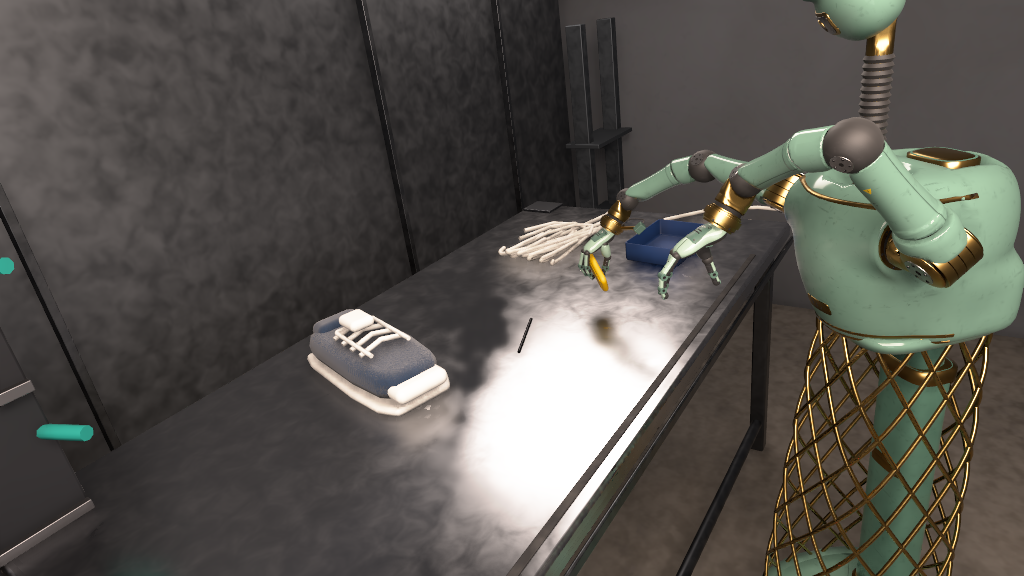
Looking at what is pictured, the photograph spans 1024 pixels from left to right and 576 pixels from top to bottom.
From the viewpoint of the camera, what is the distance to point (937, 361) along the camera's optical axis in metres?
1.111

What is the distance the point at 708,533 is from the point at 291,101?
1.763 m

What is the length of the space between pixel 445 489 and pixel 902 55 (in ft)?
8.484

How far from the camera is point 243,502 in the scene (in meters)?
1.105

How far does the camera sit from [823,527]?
1.270m

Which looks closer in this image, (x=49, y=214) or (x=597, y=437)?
(x=597, y=437)

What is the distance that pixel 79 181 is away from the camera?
1.483 meters

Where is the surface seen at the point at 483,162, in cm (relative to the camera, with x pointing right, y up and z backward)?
(-12.2, 53.9, -274.2)

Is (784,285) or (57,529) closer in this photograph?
(57,529)

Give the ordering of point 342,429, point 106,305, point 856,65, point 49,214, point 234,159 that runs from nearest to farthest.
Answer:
point 342,429, point 49,214, point 106,305, point 234,159, point 856,65

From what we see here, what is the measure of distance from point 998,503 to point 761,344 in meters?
0.830

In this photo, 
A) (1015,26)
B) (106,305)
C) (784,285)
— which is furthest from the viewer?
(784,285)

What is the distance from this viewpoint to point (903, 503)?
1205 millimetres

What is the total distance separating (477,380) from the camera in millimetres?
1371

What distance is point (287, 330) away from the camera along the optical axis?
2.018m

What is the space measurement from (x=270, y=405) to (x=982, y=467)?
2215 mm

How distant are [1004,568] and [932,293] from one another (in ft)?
4.117

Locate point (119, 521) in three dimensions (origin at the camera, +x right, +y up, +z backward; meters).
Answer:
(-0.676, -0.402, -1.100)

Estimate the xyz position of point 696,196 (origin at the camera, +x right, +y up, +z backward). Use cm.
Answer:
(95.0, 47.1, -328.8)

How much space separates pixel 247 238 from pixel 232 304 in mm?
196

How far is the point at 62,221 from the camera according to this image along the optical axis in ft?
4.805

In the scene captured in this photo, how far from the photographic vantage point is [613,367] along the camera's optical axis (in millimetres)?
1351

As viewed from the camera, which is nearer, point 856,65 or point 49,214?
point 49,214
